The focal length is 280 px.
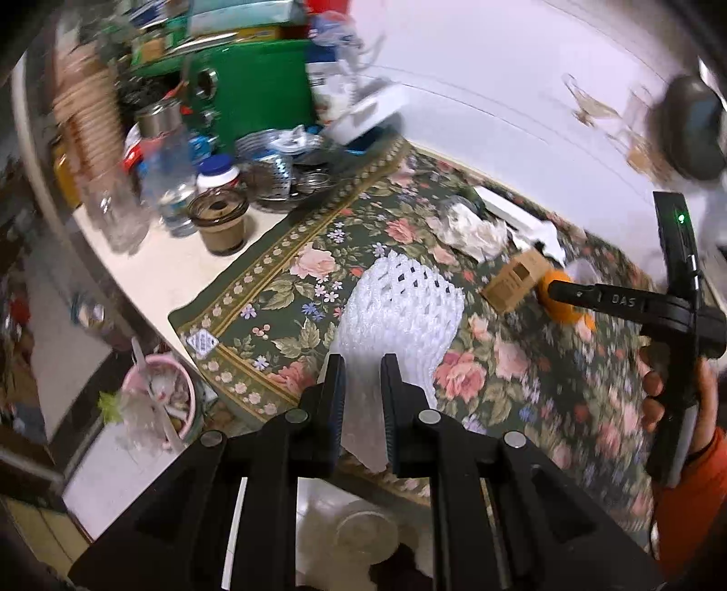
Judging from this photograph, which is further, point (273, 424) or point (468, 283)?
point (468, 283)

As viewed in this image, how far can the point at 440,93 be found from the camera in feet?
1.430

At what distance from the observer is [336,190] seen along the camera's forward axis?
1.406 ft

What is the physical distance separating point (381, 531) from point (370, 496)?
71.3cm

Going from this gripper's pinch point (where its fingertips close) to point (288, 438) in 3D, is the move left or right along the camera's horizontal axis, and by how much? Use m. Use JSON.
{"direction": "left", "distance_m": 0.020}

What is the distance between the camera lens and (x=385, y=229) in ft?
1.289

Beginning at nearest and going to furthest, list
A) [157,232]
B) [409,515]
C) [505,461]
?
[505,461], [409,515], [157,232]

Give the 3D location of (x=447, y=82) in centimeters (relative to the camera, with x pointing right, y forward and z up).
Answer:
(16.1, 41.2, 40.7)

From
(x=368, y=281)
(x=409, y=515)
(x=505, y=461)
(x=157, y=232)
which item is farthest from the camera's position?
(x=157, y=232)

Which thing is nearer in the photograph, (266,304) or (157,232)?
(266,304)

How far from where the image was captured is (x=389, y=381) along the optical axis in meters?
0.096

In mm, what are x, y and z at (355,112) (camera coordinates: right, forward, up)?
(-14, 365, 276)

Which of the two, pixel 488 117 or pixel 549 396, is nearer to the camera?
pixel 549 396

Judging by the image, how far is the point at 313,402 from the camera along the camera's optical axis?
0.279 ft

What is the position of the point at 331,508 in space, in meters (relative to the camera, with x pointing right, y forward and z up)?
(-0.106, 0.706, -0.699)

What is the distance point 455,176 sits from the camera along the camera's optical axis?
1.735 feet

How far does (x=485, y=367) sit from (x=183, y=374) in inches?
35.65

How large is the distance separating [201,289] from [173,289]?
0.041 metres

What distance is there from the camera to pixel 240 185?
33.7 centimetres

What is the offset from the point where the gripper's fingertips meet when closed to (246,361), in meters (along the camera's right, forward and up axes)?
(-0.111, 0.114, -0.030)

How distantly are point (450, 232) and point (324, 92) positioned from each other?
0.309m

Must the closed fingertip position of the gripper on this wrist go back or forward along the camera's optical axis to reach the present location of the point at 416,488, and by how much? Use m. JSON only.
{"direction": "forward", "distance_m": 0.063}

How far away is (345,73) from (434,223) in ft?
0.949

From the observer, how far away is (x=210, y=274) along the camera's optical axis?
0.985ft

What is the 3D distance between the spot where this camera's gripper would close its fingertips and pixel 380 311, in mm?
28

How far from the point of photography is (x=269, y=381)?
23.7 cm

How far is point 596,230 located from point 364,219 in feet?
1.661
